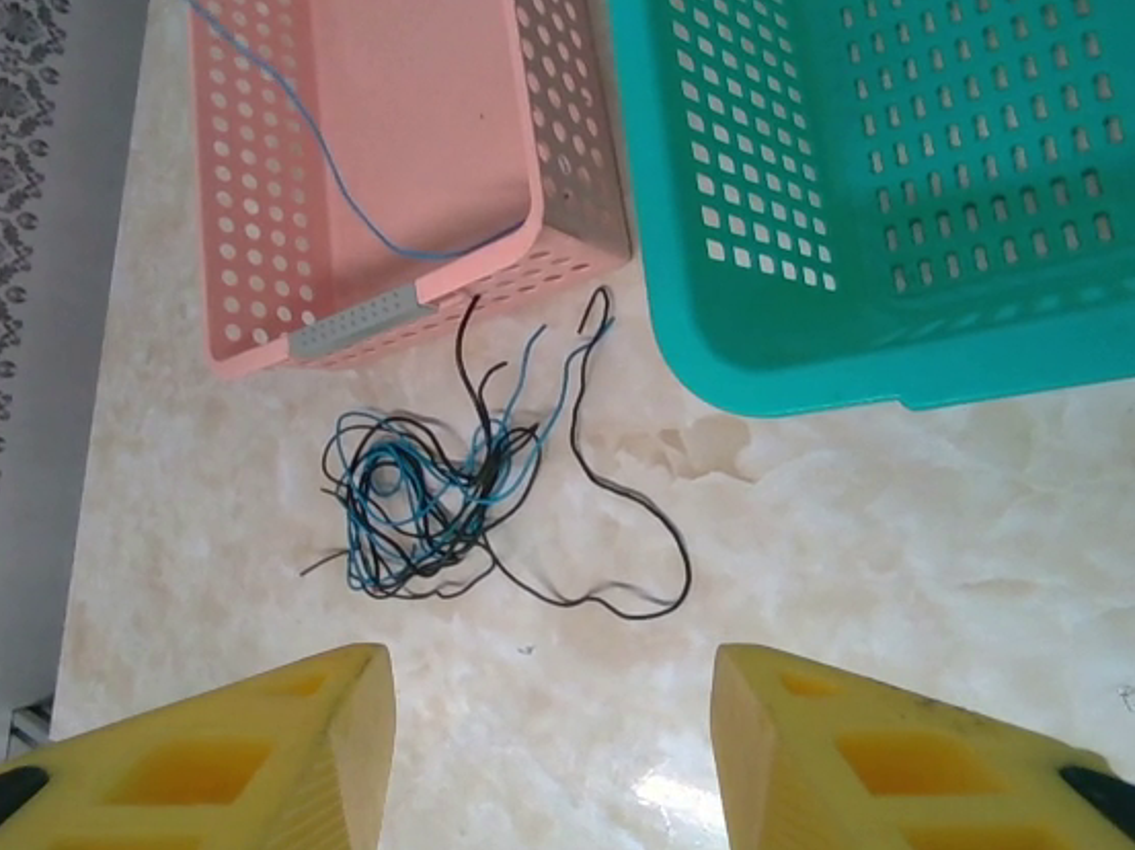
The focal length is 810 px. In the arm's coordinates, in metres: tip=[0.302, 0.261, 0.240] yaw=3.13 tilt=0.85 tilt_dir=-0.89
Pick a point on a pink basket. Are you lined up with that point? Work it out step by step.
Pink basket: pixel (417, 1)
Spot straight below the gripper: (943, 566)
Error right in the picture ≈ -0.244 m
Error up in the picture ≈ 0.303 m
Picture right, in the arm's axes = (cos(yaw), sin(yaw)) = (cos(3.13), sin(3.13)) = (-1.000, 0.012)
Picture up, in the arm's axes = (-sin(yaw), cos(yaw)) = (-0.012, -1.000)
Move = error right · picture right + error up · picture up = -0.244 · (-1.000, 0.012) + 0.303 · (-0.012, -1.000) = (0.240, -0.306) m
New position = tip + move = (0.302, 0.261) + (0.240, -0.306) = (0.542, -0.045) m
Length of the move = √(0.240² + (-0.306)²) = 0.389 m
Lined up (within 0.02 m)? 0.389 ≥ 0.02, so no
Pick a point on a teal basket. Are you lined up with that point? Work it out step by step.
Teal basket: pixel (914, 138)
Spot straight below the gripper: (943, 566)
Error right in the picture ≈ 0.004 m
Error up in the picture ≈ 0.152 m
Picture right, in the arm's axes = (cos(yaw), sin(yaw)) = (cos(3.13), sin(3.13)) = (-1.000, 0.012)
Picture up, in the arm's axes = (-sin(yaw), cos(yaw)) = (-0.012, -1.000)
Move = error right · picture right + error up · picture up = 0.004 · (-1.000, 0.012) + 0.152 · (-0.012, -1.000) = (-0.006, -0.152) m
New position = tip + move = (0.302, 0.261) + (-0.006, -0.152) = (0.296, 0.109) m
Length of the move = √((-0.006)² + (-0.152)²) = 0.152 m
Lined up (within 0.02 m)? 0.152 ≥ 0.02, so no
